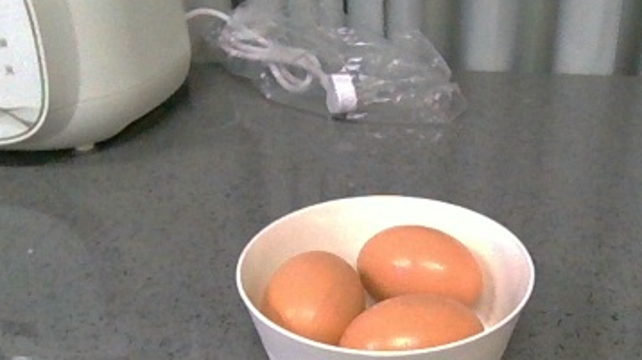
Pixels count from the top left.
| the egg at column 411, row 321 span | 1.9 inches |
| camera depth of the egg at column 411, row 321 | 10.1 inches |
